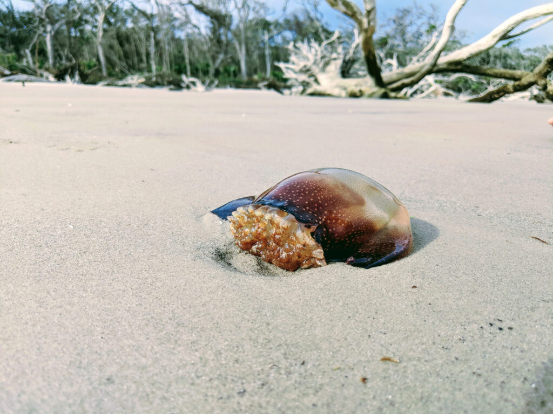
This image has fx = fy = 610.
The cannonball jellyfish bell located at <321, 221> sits 0.514 m from the camera.
